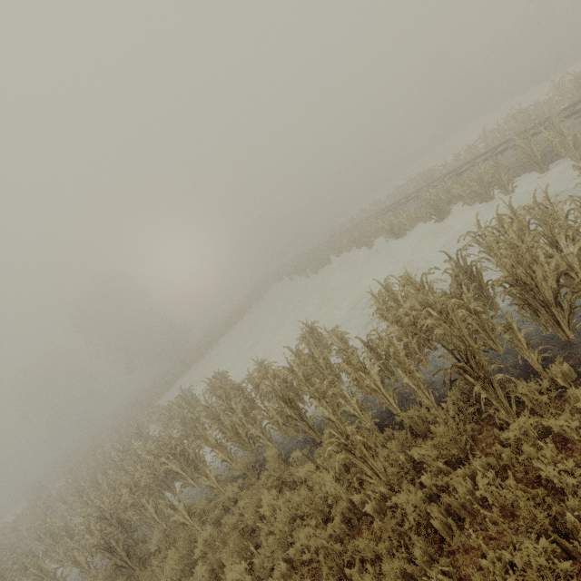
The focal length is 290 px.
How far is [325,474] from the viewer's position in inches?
223

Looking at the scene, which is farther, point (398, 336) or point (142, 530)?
point (142, 530)

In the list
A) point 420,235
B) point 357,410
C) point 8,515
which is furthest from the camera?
point 8,515

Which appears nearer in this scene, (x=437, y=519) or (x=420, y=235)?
(x=437, y=519)

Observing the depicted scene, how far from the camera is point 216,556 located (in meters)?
6.21

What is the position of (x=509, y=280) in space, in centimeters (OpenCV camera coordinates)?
(382, -18, 507)

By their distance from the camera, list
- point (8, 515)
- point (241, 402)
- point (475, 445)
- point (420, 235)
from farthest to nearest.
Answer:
point (8, 515) > point (420, 235) > point (241, 402) > point (475, 445)

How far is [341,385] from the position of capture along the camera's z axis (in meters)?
9.02

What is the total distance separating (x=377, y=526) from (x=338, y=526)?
2.33ft

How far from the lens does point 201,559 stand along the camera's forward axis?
643 cm

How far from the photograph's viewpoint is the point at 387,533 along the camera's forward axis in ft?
14.9

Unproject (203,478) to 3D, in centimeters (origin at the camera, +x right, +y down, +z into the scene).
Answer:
(-237, 516, 795)

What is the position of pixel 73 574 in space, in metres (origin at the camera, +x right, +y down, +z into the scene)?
(-8.40, 11.01, 11.27)

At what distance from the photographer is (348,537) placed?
16.1ft

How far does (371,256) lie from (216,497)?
677 inches

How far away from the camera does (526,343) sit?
4871mm

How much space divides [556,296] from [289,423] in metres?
6.63

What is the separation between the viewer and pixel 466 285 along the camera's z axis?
6.63m

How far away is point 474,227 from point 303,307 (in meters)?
12.7

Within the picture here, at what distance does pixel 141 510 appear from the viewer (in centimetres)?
862
